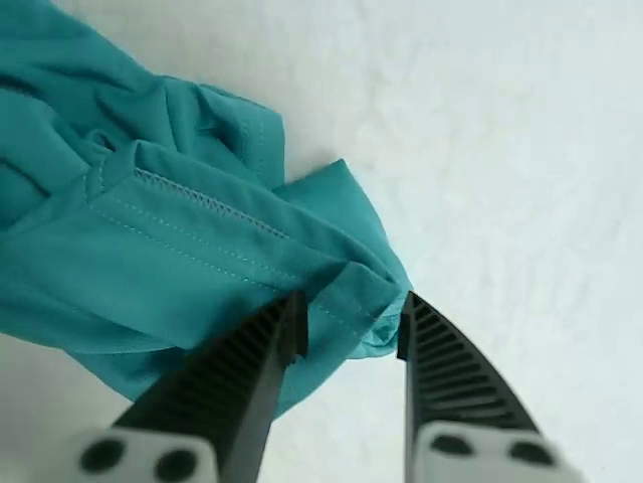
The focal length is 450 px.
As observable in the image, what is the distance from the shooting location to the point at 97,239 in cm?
13.6

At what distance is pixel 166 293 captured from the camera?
0.140 m

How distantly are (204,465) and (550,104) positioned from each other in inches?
6.80

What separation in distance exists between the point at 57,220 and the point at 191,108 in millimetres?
55

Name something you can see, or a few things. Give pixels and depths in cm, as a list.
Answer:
- teal shirt [152,243]: 13.8 cm

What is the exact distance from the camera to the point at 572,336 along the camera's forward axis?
0.198 meters

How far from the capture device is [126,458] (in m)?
0.071

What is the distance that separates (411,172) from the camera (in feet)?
0.594

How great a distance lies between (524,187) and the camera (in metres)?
0.183

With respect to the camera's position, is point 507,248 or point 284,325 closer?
point 284,325

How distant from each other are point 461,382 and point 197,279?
0.279 ft

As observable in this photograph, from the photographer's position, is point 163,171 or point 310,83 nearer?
point 163,171

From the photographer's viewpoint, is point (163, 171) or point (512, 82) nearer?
point (163, 171)

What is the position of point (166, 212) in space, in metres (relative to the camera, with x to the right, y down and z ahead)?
(-0.050, -0.009, 0.136)

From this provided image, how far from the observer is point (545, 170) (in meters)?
0.182

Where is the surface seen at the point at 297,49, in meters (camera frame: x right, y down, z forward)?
(-0.013, -0.072, 0.171)

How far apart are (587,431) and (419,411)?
0.166 metres

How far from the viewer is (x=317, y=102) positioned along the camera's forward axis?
17.5cm
